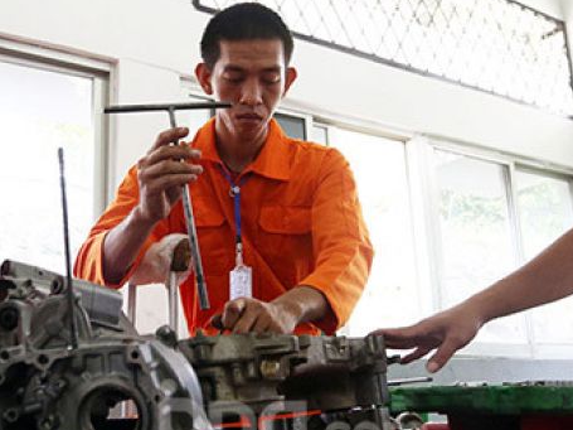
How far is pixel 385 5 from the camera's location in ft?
16.2

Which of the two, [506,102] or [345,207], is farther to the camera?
[506,102]

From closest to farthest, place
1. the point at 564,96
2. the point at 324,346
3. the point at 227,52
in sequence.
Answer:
the point at 324,346 < the point at 227,52 < the point at 564,96

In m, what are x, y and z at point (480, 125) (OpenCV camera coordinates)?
(1.41, -0.66, 5.28)

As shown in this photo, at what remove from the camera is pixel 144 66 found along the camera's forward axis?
3.56 m

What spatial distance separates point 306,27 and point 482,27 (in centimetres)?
183

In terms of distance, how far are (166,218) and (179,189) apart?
0.21 metres

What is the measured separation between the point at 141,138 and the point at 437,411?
241cm

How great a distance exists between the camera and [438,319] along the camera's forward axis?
1.34 metres

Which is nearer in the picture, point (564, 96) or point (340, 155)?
point (340, 155)

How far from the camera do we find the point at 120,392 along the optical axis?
0.73 m

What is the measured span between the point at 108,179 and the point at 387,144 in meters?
2.13

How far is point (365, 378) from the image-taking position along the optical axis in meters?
1.09

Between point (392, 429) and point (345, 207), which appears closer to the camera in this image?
point (392, 429)

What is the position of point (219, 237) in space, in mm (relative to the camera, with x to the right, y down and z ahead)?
(-163, 53, 1734)

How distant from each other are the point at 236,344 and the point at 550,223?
5342 millimetres

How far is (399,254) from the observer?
4.64 meters

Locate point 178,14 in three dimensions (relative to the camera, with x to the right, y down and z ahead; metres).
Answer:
(-0.58, -1.08, 3.77)

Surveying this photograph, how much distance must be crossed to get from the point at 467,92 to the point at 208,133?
3812mm

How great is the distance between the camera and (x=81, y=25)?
340cm

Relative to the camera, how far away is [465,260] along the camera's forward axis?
16.5ft

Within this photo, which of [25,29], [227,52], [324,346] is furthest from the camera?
[25,29]

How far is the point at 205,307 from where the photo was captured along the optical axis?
129cm
